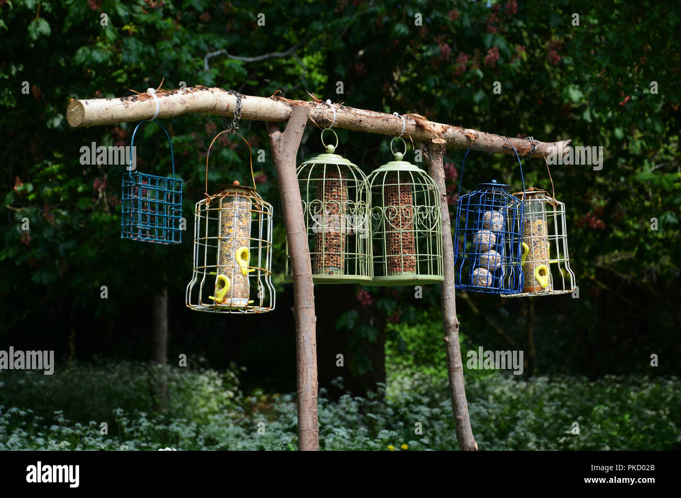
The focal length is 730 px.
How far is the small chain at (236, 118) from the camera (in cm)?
437.1
